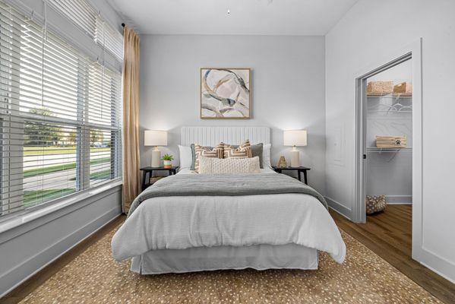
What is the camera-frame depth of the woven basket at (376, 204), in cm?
346.7
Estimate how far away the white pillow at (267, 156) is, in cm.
368.0
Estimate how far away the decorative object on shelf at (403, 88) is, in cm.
369.1
